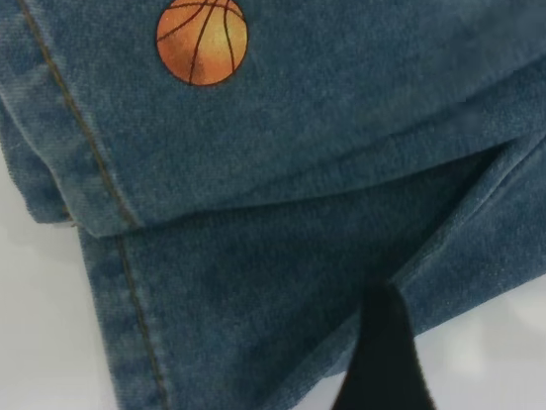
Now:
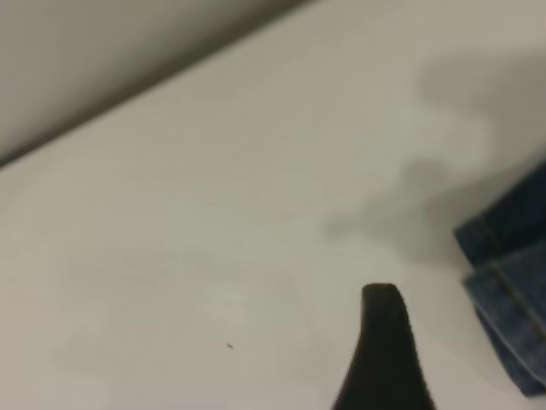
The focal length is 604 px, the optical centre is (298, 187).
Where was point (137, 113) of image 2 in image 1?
out of view
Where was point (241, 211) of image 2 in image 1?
out of view
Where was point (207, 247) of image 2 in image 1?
out of view
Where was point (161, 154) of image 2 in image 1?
out of view
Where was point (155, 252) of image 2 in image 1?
out of view
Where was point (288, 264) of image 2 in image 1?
out of view
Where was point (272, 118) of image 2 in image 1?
out of view
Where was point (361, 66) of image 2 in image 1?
out of view
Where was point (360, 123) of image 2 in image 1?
out of view
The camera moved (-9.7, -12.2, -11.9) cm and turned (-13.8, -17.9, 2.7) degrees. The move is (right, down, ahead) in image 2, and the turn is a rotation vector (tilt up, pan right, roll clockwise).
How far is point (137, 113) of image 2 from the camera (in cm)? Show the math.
Same point in image 1: out of view, so can't triangulate
Depth by eye ≈ 36.6 cm
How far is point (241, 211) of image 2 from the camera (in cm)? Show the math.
Same point in image 1: out of view, so can't triangulate
Depth by eye ≈ 34.0 cm
